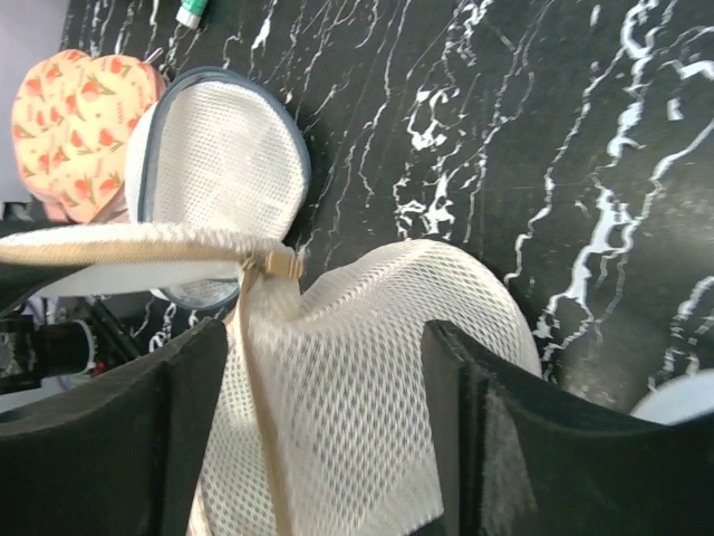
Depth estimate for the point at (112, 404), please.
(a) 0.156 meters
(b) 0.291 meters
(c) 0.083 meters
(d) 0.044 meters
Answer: c
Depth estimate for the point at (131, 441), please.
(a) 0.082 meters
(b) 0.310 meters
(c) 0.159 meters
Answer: a
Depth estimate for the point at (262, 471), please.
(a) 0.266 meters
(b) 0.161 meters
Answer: b
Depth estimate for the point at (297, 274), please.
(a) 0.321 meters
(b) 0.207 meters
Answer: b
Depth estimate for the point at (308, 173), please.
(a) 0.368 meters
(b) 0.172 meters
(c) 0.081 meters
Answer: a
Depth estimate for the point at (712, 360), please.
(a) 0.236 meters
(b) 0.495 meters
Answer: a
